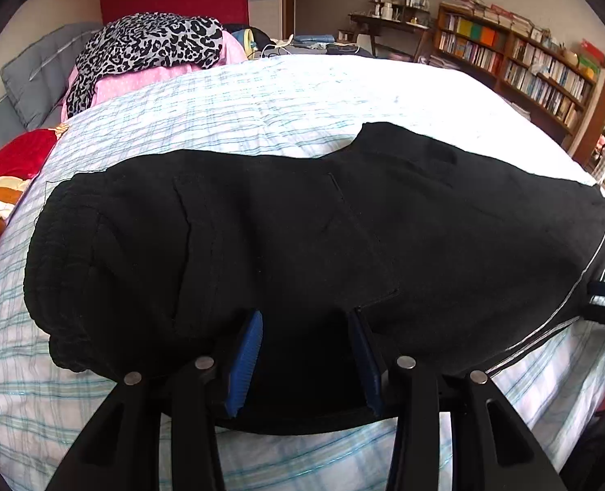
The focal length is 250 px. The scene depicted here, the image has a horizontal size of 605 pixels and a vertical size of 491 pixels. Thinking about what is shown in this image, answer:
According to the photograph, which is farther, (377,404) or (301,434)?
(301,434)

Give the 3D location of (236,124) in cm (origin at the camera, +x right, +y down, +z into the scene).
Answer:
(-9.0, -16.6, 30.7)

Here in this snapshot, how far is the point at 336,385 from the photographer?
10.5 cm

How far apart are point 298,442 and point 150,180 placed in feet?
0.59

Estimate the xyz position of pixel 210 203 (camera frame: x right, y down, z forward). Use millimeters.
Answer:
(-57, -27, 149)

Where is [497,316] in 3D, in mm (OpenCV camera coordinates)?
(131, 47, 126)

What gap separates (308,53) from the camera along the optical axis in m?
1.40

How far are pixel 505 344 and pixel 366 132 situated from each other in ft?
0.74

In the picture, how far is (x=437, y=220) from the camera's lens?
0.17 metres

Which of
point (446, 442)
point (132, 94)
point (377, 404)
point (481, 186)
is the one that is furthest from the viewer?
point (132, 94)

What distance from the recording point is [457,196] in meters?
0.20

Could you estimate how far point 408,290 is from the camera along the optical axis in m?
0.14

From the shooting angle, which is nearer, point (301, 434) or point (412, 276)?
point (301, 434)

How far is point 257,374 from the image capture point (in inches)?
4.15

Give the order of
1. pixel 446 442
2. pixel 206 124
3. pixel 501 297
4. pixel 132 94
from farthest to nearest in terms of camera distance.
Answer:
pixel 132 94 → pixel 206 124 → pixel 501 297 → pixel 446 442

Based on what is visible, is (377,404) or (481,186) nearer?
(377,404)

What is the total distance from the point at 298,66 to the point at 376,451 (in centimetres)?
61.5

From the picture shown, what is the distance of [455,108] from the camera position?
403mm

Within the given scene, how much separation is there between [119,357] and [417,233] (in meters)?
0.20

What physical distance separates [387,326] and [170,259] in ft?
0.41

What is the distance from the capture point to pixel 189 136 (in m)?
0.29

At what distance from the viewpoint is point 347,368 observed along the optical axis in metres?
0.11

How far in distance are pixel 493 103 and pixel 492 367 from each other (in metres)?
0.78
